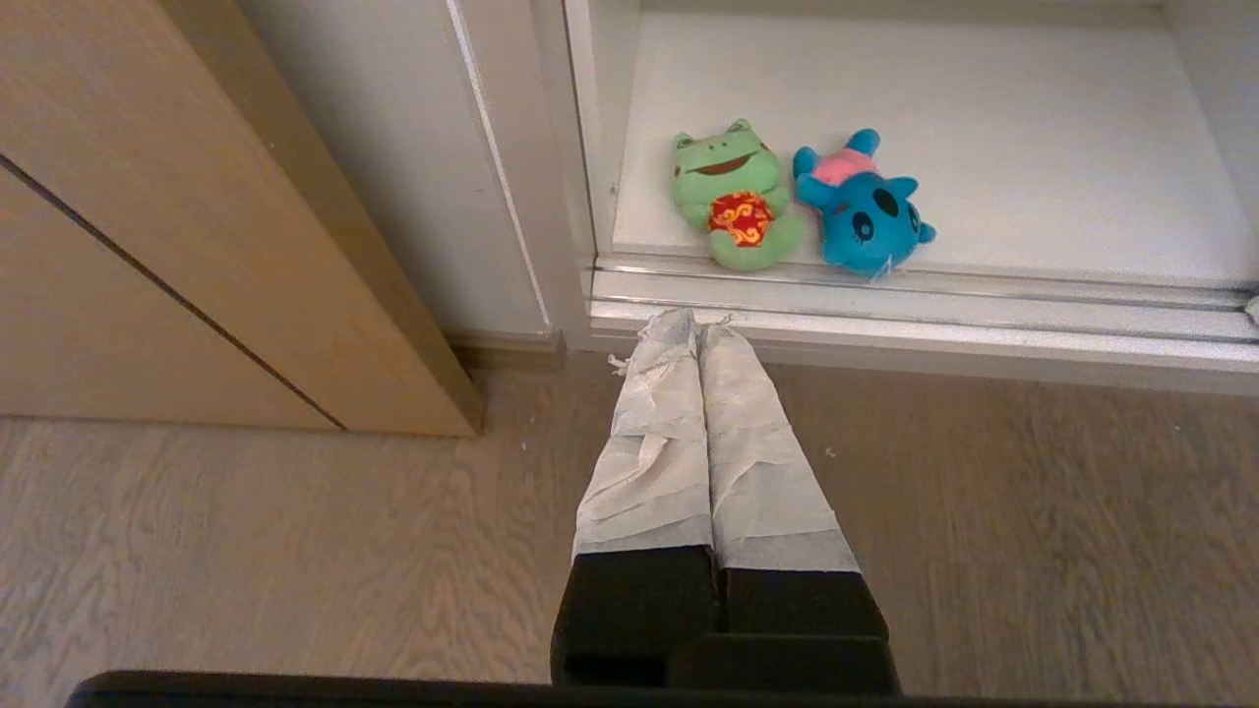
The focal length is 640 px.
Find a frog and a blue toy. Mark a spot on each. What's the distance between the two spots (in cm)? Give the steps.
Frog: pixel (732, 195), depth: about 72.0 cm
Blue toy: pixel (876, 229), depth: about 67.9 cm
Difference in the image plane: about 15.5 cm
Depth difference = 72.0 - 67.9 = 4.1 cm
Straight-line distance = sqrt(difference in the image plane^2 + depth difference^2) = sqrt(15.5^2 + 4.1^2) = 16.0 cm
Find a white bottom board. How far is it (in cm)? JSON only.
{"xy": [1025, 99], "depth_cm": 86.6}
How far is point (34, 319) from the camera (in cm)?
50.0
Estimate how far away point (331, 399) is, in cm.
63.3
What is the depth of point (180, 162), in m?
0.324
